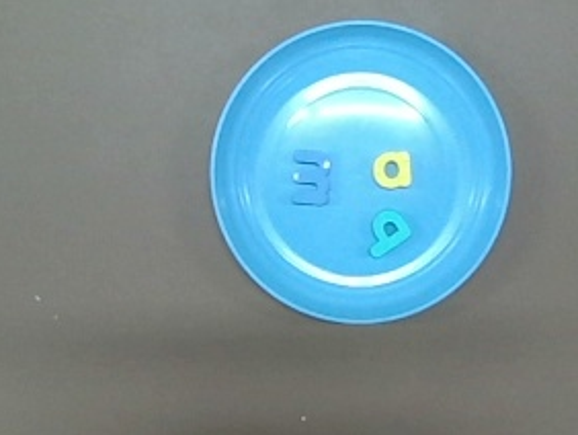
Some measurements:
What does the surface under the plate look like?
Plain grey surface
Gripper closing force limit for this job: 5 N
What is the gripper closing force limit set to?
5 N
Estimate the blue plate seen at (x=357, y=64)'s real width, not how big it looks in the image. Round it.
20 cm
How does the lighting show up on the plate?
There are bright, glossy reflections on the plate, strongest near its upper part.
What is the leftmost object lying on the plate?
A blue letter m
